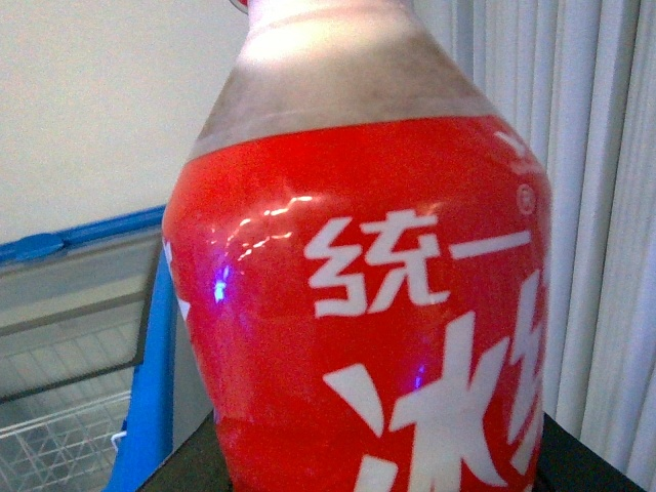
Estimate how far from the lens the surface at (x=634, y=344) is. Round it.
34 centimeters

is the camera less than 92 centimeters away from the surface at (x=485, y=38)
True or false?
true

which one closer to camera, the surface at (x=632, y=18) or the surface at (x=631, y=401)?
the surface at (x=632, y=18)

